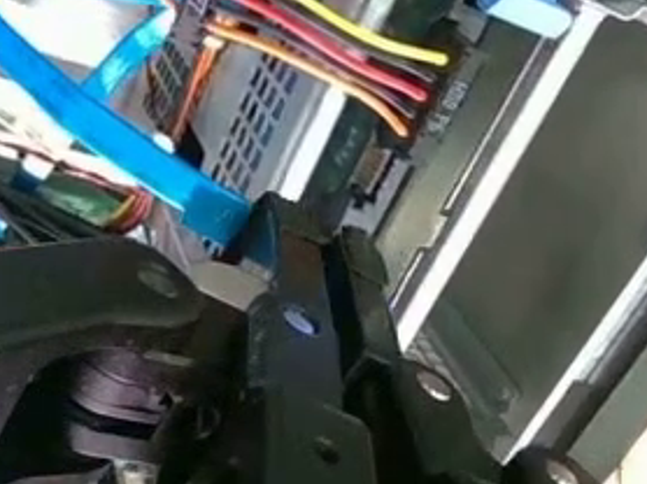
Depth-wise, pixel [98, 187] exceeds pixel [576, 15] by 3.4 in.
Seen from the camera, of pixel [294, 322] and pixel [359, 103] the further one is pixel [359, 103].
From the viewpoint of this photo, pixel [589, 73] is 10.5 in away.
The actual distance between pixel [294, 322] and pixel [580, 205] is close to 6.1 in.
